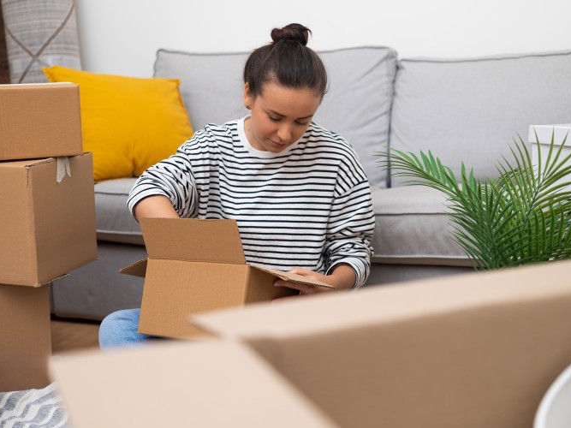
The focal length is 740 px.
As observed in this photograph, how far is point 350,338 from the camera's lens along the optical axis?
0.41 meters

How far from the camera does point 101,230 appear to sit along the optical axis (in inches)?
84.2

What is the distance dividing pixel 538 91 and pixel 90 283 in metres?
1.45

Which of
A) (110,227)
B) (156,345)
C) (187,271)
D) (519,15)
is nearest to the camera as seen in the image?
(156,345)

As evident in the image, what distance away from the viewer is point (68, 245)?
1.70 meters

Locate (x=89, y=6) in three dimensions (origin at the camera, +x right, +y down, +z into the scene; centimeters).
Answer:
(-81, -85, 304)

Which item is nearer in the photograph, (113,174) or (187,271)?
(187,271)

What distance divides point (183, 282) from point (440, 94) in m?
1.41

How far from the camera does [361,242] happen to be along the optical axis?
1.51m

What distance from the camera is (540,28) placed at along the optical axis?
99.2 inches

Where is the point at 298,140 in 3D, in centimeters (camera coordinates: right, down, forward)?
(3, -15, 152)

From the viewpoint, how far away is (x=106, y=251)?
217 centimetres

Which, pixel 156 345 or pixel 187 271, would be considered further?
pixel 187 271

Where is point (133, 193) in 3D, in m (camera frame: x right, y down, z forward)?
(-0.29, -0.04, 1.42)

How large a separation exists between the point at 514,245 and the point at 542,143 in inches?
16.5

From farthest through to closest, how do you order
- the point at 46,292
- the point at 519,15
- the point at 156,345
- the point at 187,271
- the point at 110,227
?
the point at 519,15 → the point at 110,227 → the point at 46,292 → the point at 187,271 → the point at 156,345

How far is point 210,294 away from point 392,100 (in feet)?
4.80

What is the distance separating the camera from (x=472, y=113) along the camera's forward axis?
7.40 feet

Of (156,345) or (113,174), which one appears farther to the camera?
(113,174)

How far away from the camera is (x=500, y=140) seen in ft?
7.24

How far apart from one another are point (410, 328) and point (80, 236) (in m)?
1.45

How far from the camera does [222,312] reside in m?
0.43

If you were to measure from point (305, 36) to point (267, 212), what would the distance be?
1.21ft
